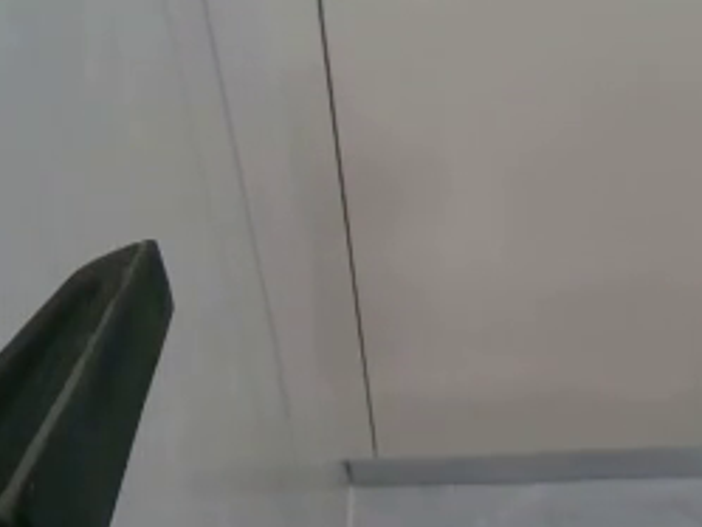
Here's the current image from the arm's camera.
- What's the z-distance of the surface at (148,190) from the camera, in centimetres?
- around 33.9 cm
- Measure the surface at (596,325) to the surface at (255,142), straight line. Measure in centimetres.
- around 35.3 cm
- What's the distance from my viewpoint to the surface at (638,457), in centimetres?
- around 90.5 cm
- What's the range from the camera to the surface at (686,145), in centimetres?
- around 62.9 cm
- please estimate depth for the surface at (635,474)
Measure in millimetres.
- around 908 mm
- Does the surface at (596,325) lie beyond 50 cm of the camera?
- yes
